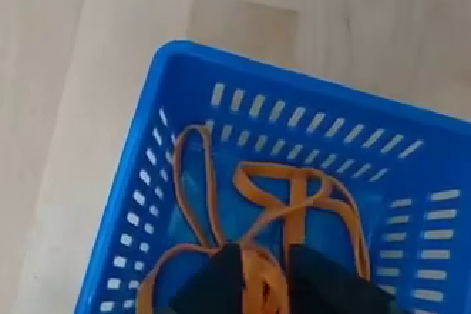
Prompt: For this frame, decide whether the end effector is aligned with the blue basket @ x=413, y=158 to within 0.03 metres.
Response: No

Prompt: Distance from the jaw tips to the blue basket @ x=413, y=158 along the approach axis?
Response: 2.5 inches

